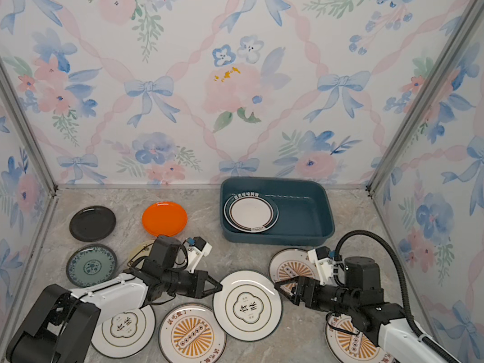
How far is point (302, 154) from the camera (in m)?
1.170
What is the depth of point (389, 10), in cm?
82.4
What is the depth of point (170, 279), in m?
0.767
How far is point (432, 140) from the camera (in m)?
0.974
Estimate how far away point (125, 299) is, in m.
0.598
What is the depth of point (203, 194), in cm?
121.8
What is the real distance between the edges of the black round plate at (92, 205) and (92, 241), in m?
0.124
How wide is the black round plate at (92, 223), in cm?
15.2
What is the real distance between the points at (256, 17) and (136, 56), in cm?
32.5
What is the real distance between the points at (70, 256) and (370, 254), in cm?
92.7
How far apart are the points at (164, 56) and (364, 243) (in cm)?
83.2
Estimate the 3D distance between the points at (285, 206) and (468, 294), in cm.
54.1
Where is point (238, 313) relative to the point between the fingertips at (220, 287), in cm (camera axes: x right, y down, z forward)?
4.3, 6.2, -1.6
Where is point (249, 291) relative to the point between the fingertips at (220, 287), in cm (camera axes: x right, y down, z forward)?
7.7, 1.3, 0.9
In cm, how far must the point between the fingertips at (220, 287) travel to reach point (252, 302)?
8.9
